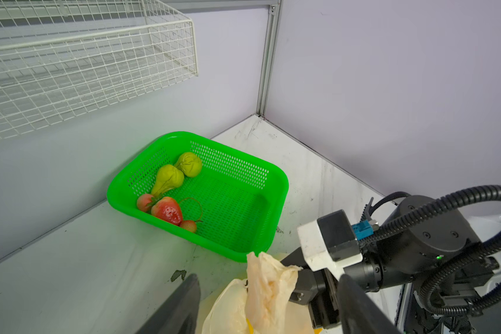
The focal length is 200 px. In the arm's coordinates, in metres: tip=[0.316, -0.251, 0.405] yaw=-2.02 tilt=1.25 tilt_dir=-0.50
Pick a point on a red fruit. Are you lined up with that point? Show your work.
Red fruit: at (165, 210)
Where the gripper would land if lowered straight down: below the image
Gap right in the image: about -0.197 m
Gap up in the image: about 0.243 m
Image right, in the arm's axes = (cos(yaw), sin(yaw)) = (cos(-2.02), sin(-2.02)) = (-0.434, -0.901)
Image up, in the arm's axes = (-sin(yaw), cos(yaw)) = (0.901, -0.434)
Move = gap right * image right + gap up * image up = -0.197 * (-0.434, -0.901) + 0.243 * (0.901, -0.434) = (0.304, 0.072) m
New position = tip + move = (0.316, -0.251) + (0.304, 0.072) = (0.620, -0.179) m
Distance to move = sqrt(0.304^2 + 0.072^2) = 0.312 m
Lined up (within 0.02 m)? 0.312 >= 0.02, so no
